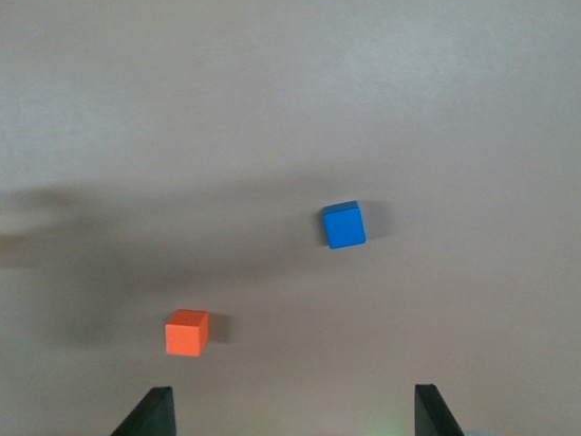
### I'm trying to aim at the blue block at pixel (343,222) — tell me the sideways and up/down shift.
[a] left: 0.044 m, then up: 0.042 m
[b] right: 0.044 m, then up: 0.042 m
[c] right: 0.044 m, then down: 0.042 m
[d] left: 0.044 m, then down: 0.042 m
[b] right: 0.044 m, then up: 0.042 m

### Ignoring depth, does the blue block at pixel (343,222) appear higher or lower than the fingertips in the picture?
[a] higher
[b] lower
[a] higher

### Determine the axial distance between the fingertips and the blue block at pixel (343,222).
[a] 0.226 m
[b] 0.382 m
[b] 0.382 m

